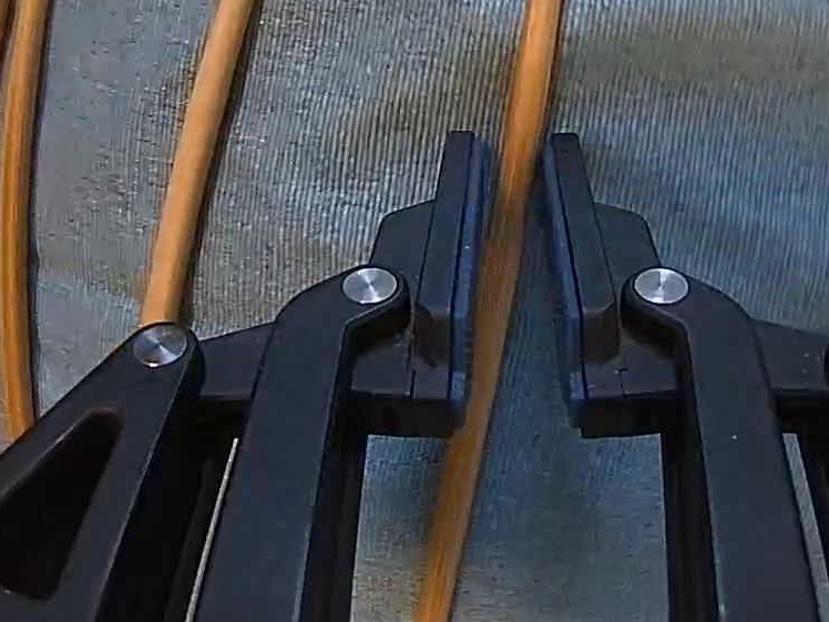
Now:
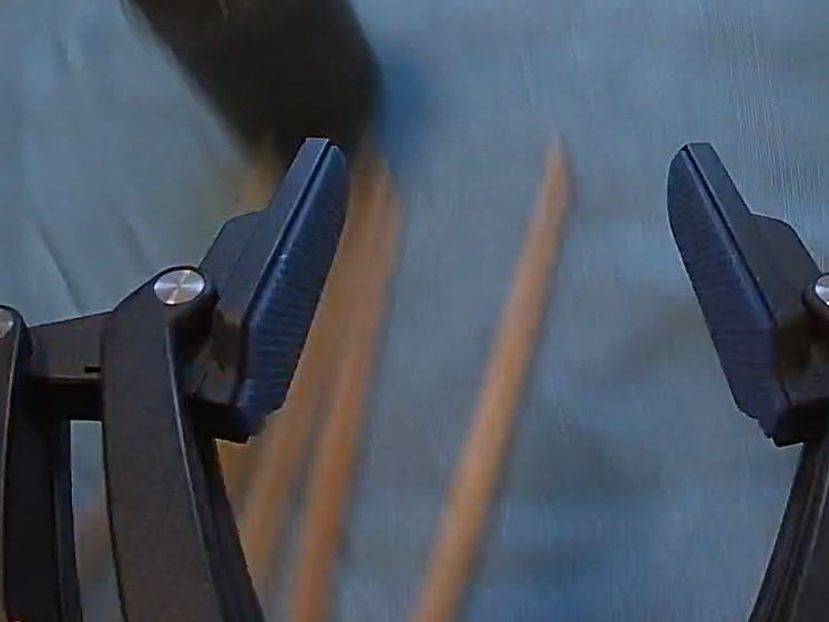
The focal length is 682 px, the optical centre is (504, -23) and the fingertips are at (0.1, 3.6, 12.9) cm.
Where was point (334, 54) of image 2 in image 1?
out of view
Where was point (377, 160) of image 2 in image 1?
out of view
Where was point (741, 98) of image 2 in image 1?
out of view
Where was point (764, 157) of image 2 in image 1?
out of view
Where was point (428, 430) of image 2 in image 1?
[113, 197]
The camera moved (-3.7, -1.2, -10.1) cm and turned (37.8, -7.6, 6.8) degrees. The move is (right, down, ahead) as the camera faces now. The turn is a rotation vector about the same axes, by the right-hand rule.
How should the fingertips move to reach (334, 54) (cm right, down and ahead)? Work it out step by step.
Same point in image 1: out of view, so can't triangulate
Depth ≈ 25.4 cm
Right of the camera ≈ -6.5 cm
Down from the camera ≈ 3.0 cm
Offset = (right, down, depth) − fingertips = (-6.5, 3.0, 25.4) − (0.1, 3.6, 12.9) = (-6.6, -0.6, 12.5) cm
Between the fingers? no
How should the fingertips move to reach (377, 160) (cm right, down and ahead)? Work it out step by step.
Same point in image 1: out of view, so can't triangulate
Depth ≈ 26.5 cm
Right of the camera ≈ -5.1 cm
Down from the camera ≈ 7.4 cm
Offset = (right, down, depth) − fingertips = (-5.1, 7.4, 26.5) − (0.1, 3.6, 12.9) = (-5.2, 3.8, 13.6) cm
Between the fingers? no
